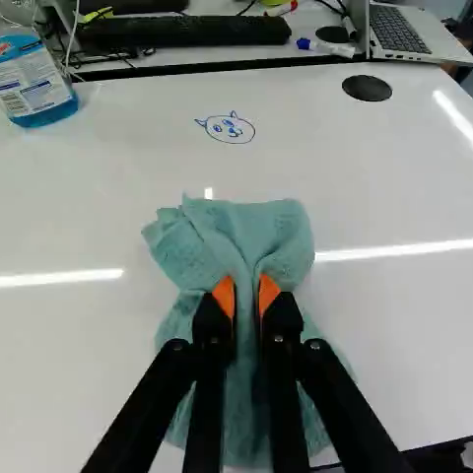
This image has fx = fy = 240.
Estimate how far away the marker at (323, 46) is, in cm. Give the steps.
True size ≈ 12.1 cm
Endpoints: (296, 41), (354, 52)
Size in the image = sqrt((354 - 296)^2 + (52 - 41)^2) = 59 px
Distance = focal length * true size / size in the image = 240 * 12.1 / 59 = 49.2 cm
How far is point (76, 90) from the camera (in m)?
0.44
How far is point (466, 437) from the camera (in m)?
0.18
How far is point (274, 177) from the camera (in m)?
0.33
